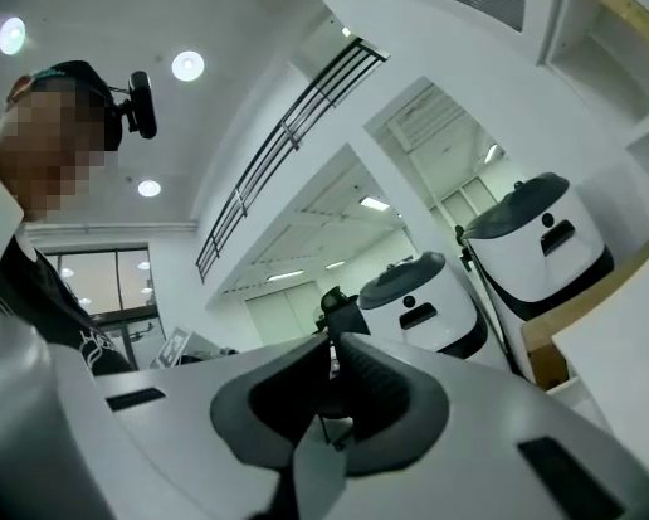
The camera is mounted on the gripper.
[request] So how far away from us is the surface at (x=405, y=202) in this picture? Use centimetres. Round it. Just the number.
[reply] 149
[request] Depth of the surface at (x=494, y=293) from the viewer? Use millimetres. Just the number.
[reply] 734
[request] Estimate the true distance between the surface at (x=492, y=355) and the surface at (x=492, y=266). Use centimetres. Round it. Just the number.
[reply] 42
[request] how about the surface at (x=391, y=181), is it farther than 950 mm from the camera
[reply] yes
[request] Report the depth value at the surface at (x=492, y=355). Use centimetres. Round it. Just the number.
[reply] 67
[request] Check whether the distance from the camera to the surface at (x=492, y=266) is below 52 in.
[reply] yes
